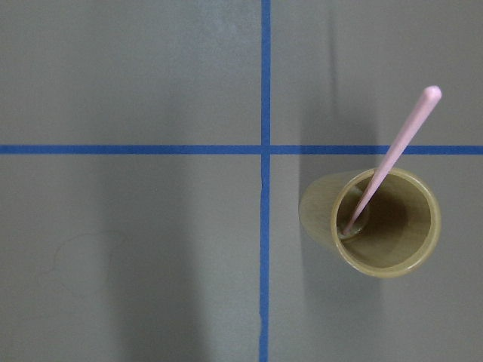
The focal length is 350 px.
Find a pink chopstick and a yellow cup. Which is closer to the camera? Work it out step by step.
Pink chopstick: pixel (389, 162), depth ~ 23.2 cm
Yellow cup: pixel (393, 248), depth ~ 29.2 cm
Compare the depths: 23.2 < 29.2
Answer: pink chopstick
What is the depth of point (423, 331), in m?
0.387
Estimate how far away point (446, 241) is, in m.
0.388
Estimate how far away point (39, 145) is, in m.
0.377
